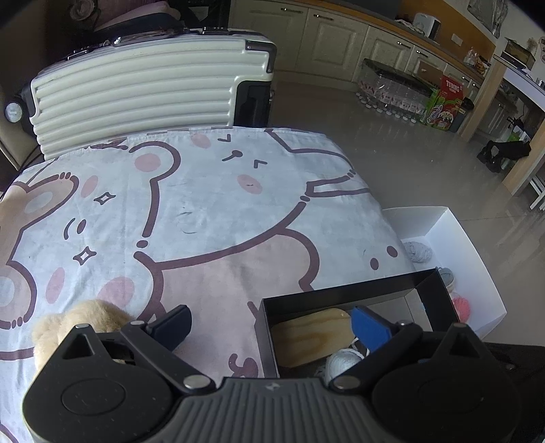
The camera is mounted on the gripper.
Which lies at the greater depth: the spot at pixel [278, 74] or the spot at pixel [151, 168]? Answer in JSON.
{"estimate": "spot at pixel [278, 74]"}
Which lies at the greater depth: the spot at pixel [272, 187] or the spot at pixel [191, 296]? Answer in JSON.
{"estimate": "spot at pixel [272, 187]"}
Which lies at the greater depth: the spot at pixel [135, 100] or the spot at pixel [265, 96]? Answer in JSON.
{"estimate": "spot at pixel [265, 96]"}
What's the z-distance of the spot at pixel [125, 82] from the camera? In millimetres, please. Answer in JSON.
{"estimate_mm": 309}
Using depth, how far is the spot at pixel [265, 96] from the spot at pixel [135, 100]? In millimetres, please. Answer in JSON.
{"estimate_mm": 243}
